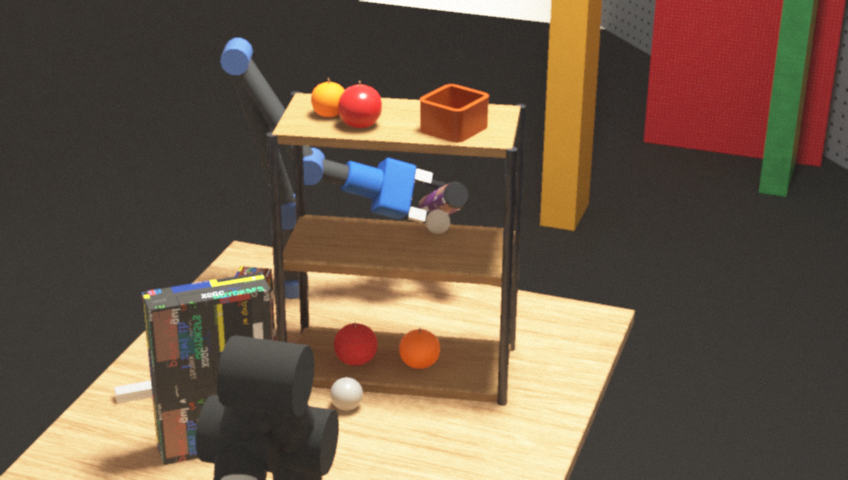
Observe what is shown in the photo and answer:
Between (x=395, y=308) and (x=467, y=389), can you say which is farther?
(x=395, y=308)

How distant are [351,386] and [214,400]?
47.8 centimetres

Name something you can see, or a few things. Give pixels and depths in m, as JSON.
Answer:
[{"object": "block", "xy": [133, 392], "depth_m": 2.491}, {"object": "ball", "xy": [346, 394], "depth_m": 2.444}]

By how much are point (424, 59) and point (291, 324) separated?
3832 mm

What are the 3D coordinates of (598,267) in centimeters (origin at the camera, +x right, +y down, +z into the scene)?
(57.9, 9.1, 471.9)

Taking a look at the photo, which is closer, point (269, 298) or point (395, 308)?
point (269, 298)

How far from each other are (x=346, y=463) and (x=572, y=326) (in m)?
0.601

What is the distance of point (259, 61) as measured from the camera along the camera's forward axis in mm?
6393

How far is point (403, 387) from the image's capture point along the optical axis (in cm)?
251.3

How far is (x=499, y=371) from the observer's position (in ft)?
8.080

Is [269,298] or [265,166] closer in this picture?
[269,298]

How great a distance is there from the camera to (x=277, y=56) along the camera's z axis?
6451 millimetres

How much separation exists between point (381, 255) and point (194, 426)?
1.409ft

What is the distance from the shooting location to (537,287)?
15.086ft

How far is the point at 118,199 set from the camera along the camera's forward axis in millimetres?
5149

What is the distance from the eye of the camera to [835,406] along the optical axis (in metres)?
4.010

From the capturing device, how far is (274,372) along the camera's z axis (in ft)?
6.075

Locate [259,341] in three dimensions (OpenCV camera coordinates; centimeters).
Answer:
(-21.9, 13.5, 189.0)
